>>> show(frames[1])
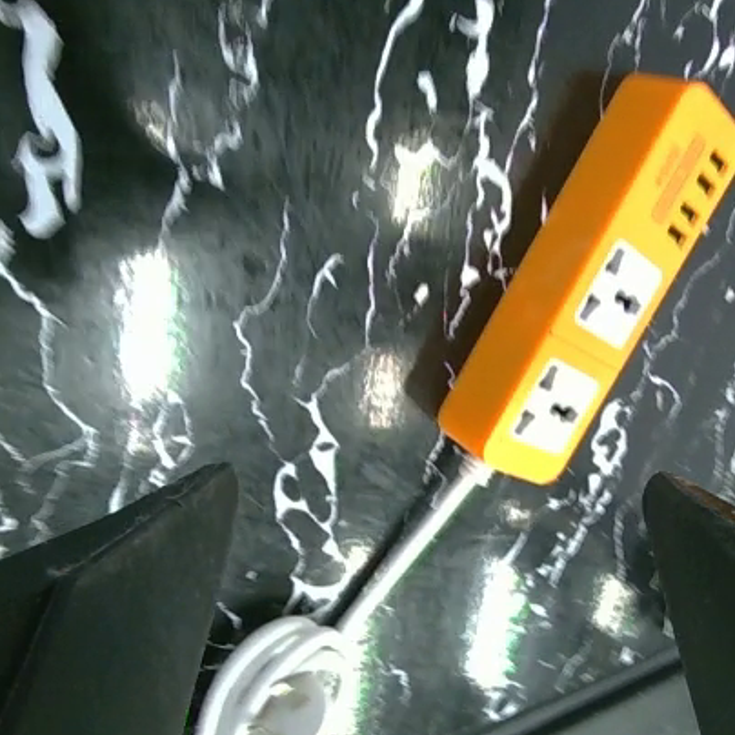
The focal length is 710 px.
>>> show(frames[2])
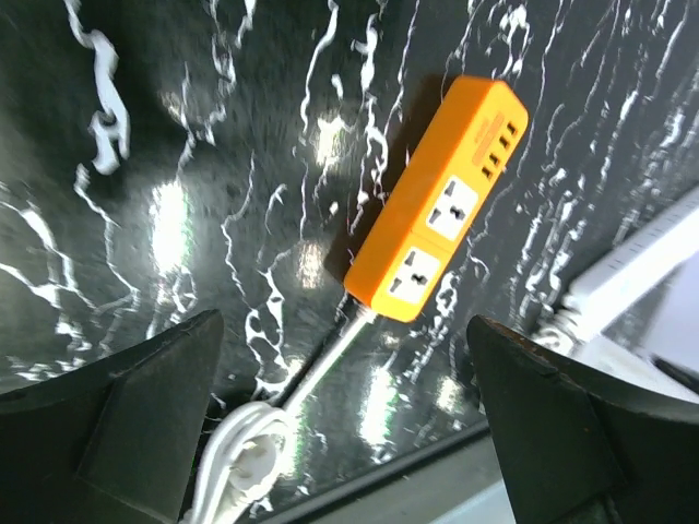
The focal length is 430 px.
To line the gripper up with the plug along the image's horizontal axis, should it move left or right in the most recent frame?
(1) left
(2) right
2
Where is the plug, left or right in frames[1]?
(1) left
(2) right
2
